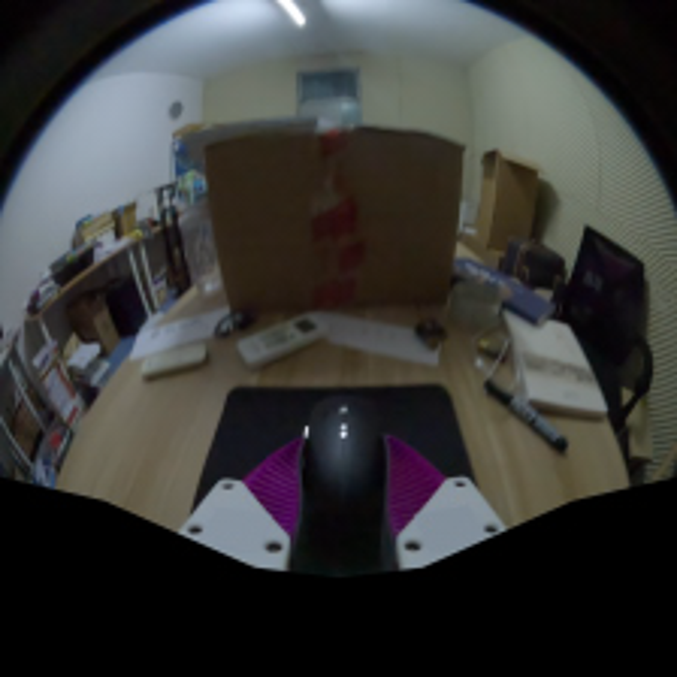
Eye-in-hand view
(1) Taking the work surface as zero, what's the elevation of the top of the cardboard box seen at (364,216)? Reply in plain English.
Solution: The top of the cardboard box seen at (364,216) is 0.292 meters above the work surface.
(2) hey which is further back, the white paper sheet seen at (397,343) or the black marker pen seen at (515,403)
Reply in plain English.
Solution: Of the white paper sheet seen at (397,343) and the black marker pen seen at (515,403), the more remote from the camera is the white paper sheet.
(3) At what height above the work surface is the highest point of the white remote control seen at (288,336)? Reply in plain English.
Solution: Measured up from the work surface, the highest point of the white remote control seen at (288,336) is at 0.015 meters.
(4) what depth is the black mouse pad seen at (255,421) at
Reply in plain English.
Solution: The estimated depth of the black mouse pad seen at (255,421) from the camera is 0.264 meters.
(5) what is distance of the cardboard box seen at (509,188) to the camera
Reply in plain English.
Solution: The camera depth at the cardboard box seen at (509,188) is 1.370 meters.
